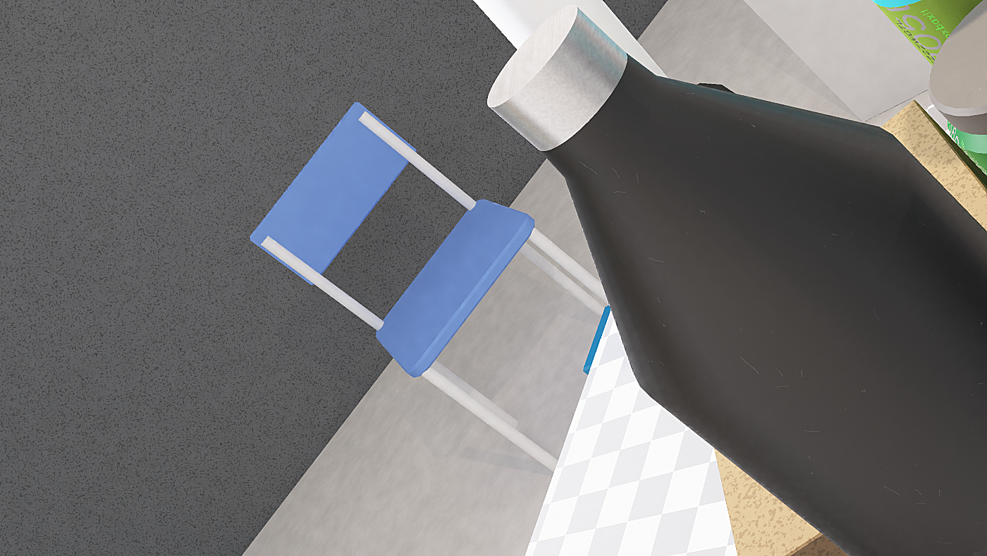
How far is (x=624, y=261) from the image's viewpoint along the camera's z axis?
248mm

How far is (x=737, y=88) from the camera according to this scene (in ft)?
10.024

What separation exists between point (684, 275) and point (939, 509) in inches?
3.38

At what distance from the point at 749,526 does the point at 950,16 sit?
0.749ft

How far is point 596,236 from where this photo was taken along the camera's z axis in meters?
0.253

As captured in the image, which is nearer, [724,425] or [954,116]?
[724,425]

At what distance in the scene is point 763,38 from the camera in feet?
10.267

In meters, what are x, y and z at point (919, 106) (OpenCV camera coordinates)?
(0.208, -0.084, 0.522)

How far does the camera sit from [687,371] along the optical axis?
24.9cm

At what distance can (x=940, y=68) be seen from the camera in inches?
16.74

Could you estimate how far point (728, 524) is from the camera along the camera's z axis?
1.920ft

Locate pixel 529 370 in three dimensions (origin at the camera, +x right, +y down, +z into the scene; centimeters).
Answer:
(9.9, 25.6, 297.6)

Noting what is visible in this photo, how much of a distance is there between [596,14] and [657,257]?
1.308 ft

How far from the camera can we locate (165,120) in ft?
11.721

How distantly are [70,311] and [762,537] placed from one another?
351.2 centimetres

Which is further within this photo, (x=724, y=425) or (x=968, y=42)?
(x=968, y=42)

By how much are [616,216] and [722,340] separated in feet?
0.120

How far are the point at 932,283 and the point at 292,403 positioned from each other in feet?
12.284

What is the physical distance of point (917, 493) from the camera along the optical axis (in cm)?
25.2

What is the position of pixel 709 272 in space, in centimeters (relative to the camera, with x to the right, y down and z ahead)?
(4.8, -0.1, 23.6)

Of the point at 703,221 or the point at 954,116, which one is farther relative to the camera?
the point at 954,116
